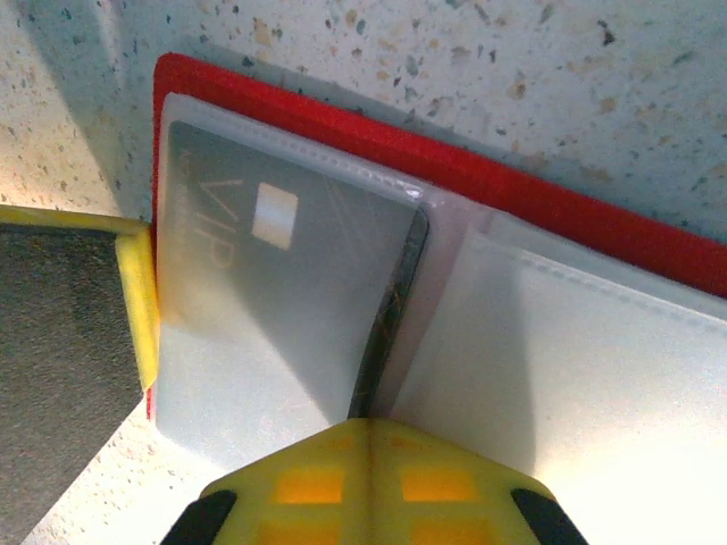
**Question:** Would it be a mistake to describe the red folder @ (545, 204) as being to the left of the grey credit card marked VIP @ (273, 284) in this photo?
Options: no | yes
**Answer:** yes

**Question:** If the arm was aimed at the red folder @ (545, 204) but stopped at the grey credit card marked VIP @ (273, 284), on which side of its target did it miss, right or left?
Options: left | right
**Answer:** left

